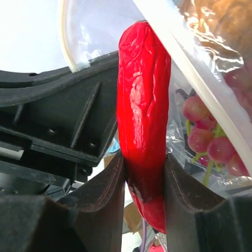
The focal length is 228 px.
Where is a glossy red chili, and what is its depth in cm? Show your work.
Pixel: (143, 94)
Opposite edges: (117, 126), (166, 127)
Size in the image = √((166 − 117)² + (127 − 126)²) = 49 px
Actual size ≈ 2.6 cm
Distance from the camera = focal length × actual size / size in the image = 228 × 2.6 / 49 = 12.1 cm
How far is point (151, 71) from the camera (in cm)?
11.0
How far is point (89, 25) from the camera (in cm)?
13.2
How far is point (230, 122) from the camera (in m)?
0.091
